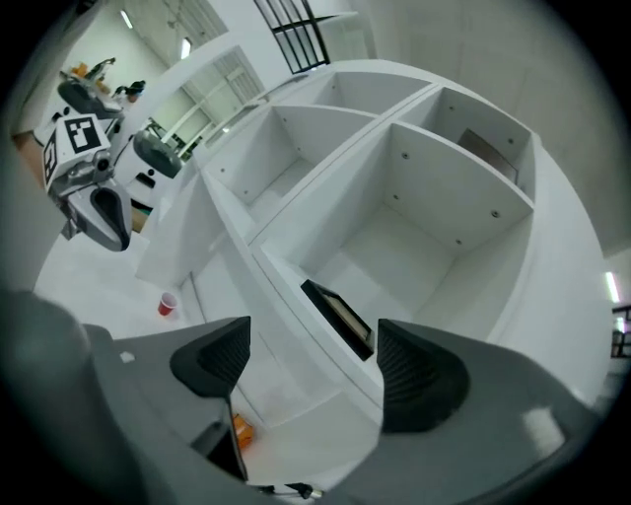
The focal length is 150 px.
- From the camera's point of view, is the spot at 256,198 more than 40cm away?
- yes
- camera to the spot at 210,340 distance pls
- roughly 5.1cm
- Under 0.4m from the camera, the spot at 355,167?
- yes
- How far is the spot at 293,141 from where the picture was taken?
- roughly 52.2cm
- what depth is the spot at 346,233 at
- roughly 37.2cm
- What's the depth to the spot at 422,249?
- roughly 33.8cm
